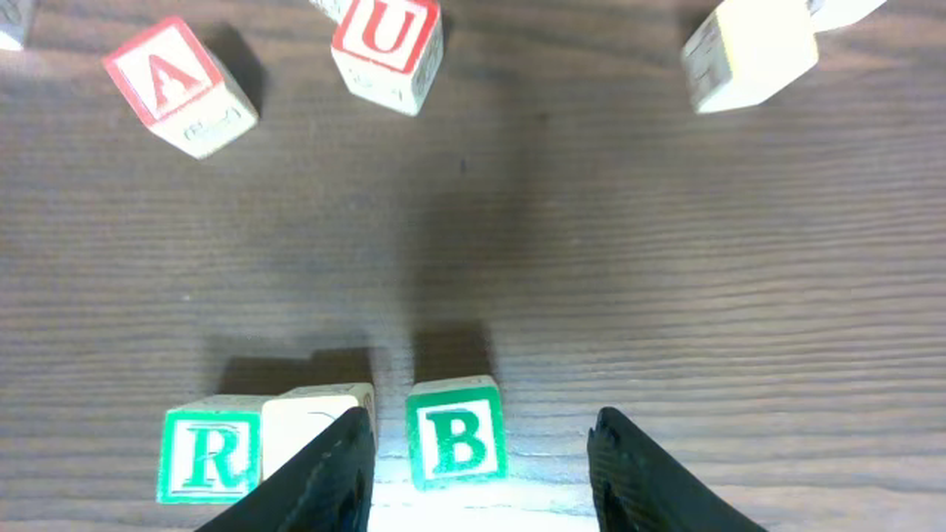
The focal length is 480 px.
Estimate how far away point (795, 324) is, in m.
0.189
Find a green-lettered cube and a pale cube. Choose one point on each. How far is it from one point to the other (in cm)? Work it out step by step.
Green-lettered cube: at (454, 405), depth: about 15.1 cm
Pale cube: at (750, 50), depth: about 16.7 cm
Difference across the image: about 15.8 cm
Depth difference = 16.7 - 15.1 = 1.6 cm
Distance = sqrt(difference across the image^2 + depth difference^2) = sqrt(15.8^2 + 1.6^2) = 15.9 cm
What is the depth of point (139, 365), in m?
0.178
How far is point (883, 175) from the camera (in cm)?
19.7
